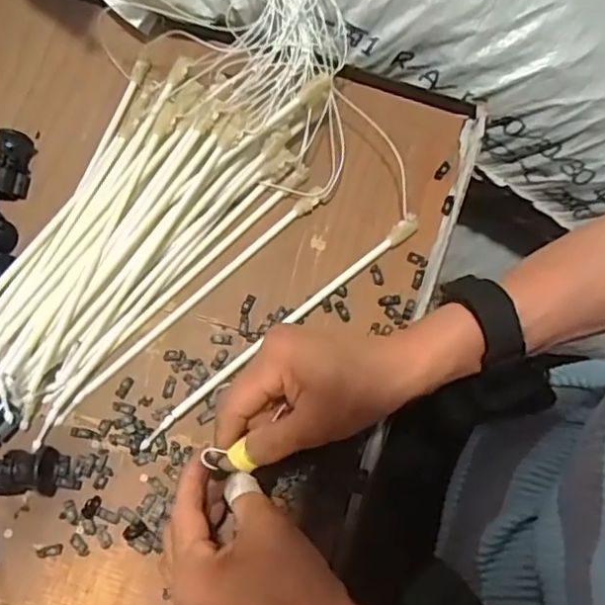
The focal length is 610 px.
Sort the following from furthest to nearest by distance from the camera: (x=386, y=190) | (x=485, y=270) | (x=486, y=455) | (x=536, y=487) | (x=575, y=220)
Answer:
(x=485, y=270), (x=575, y=220), (x=386, y=190), (x=486, y=455), (x=536, y=487)

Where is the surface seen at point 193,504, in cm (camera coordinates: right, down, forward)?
(-5.8, 10.8, 32.2)

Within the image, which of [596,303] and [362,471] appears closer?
[596,303]

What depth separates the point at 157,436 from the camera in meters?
0.40

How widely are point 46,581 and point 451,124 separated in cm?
43.5

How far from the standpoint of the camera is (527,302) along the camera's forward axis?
0.35m

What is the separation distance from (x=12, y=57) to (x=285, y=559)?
1.466ft

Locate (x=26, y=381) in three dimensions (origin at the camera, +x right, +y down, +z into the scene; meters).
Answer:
(-0.184, 0.052, 0.401)

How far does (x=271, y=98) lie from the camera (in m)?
0.44

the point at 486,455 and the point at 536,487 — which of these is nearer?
the point at 536,487

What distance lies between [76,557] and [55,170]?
0.29 m

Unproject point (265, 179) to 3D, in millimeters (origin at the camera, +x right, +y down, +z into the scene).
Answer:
(-28, -91, 458)

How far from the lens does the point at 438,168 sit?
0.47 m

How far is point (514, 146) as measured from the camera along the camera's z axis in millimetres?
569

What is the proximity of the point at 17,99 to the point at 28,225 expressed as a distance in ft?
0.36

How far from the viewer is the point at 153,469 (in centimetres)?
39.3

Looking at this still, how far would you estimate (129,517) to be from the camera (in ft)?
1.25

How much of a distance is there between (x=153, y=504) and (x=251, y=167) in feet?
0.80

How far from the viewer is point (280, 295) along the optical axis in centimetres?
43.8

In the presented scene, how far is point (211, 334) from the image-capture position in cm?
42.6

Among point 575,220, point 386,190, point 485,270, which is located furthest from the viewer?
point 485,270

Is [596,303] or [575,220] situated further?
[575,220]

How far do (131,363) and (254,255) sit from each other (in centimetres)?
11.6
